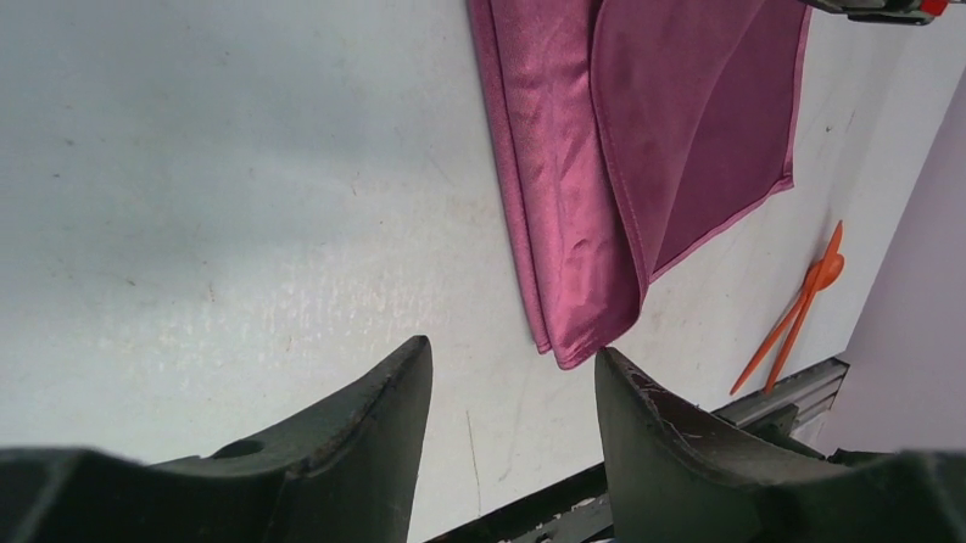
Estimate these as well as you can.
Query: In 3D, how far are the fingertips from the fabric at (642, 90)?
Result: 15.9 cm
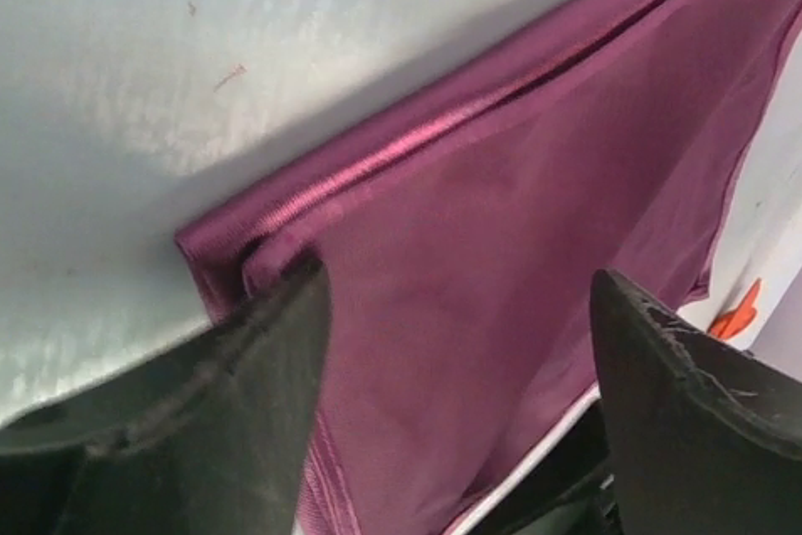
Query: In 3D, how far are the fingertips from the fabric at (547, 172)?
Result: 5.2 cm
